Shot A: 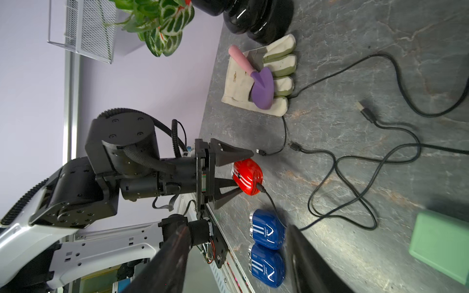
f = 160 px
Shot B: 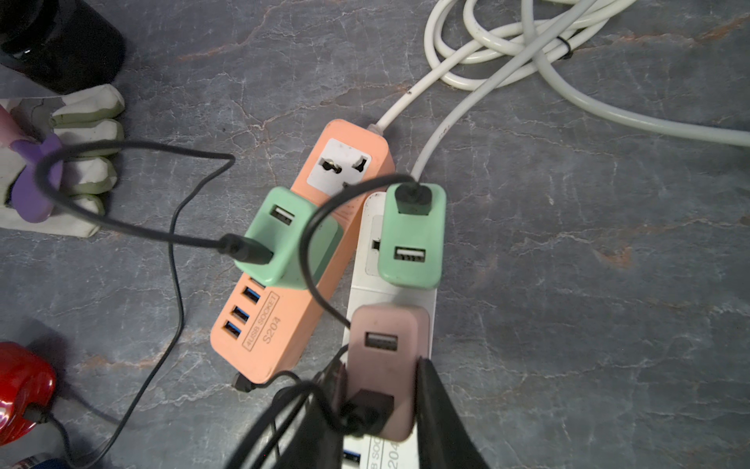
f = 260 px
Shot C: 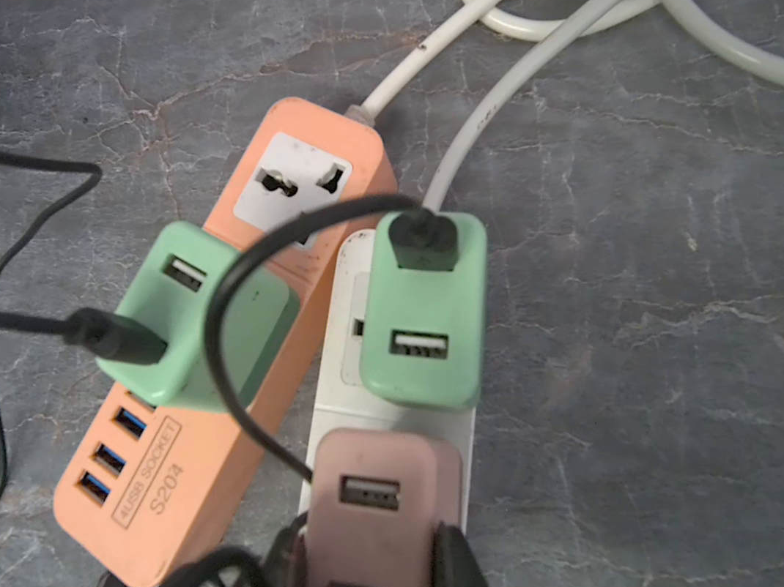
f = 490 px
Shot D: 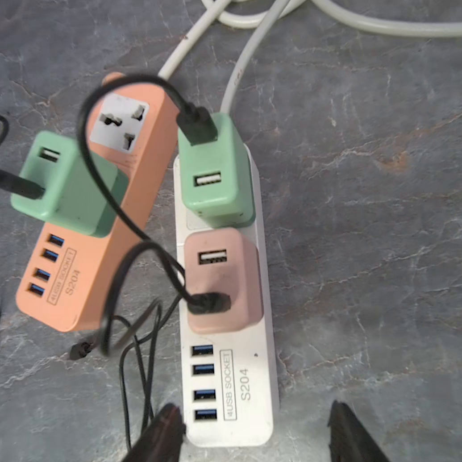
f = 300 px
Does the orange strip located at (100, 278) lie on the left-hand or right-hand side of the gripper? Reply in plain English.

Going by the photo, left.

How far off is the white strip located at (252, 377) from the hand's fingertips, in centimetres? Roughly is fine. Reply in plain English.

Looks like 6 cm.

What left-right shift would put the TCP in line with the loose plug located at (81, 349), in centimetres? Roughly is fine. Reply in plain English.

Something like 11 cm to the left.

